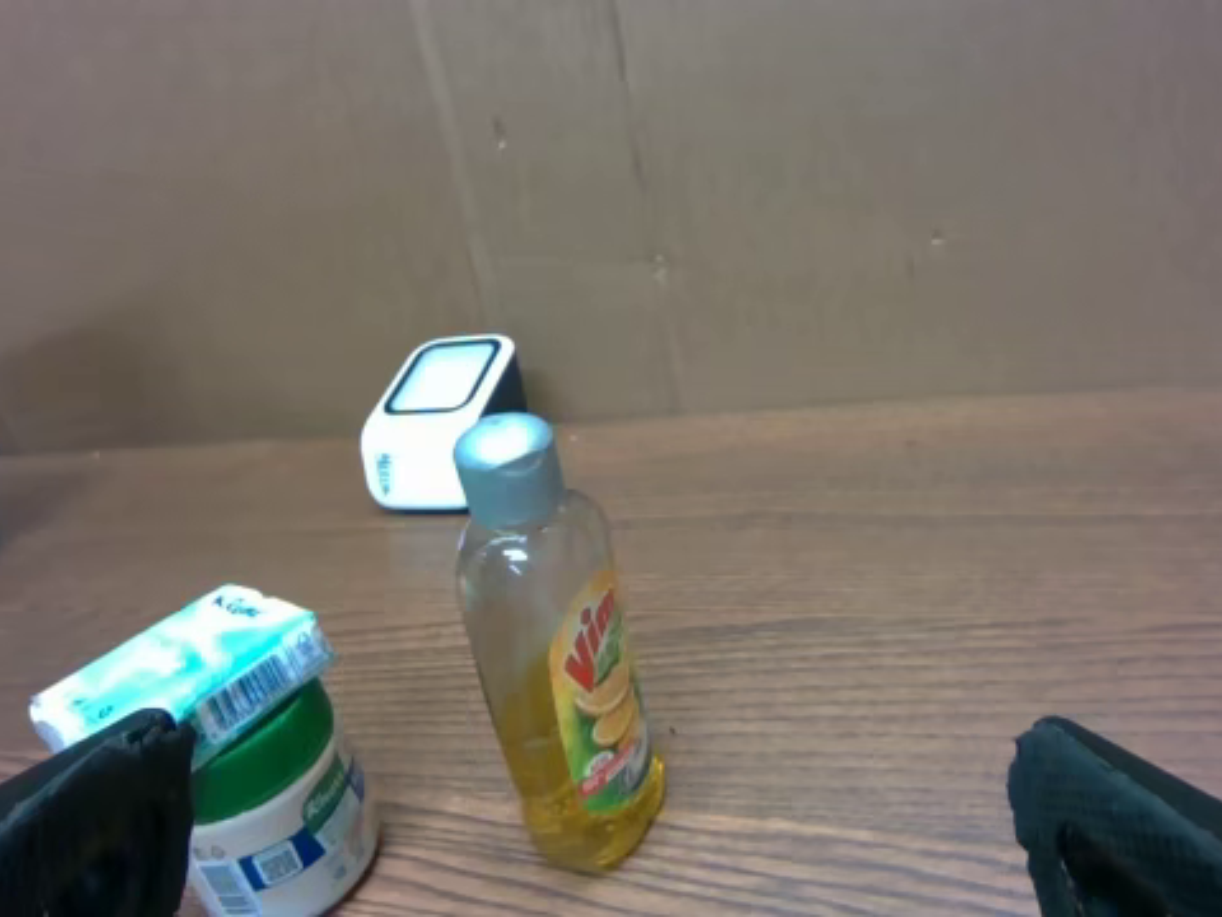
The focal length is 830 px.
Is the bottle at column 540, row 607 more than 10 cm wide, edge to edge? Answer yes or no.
No
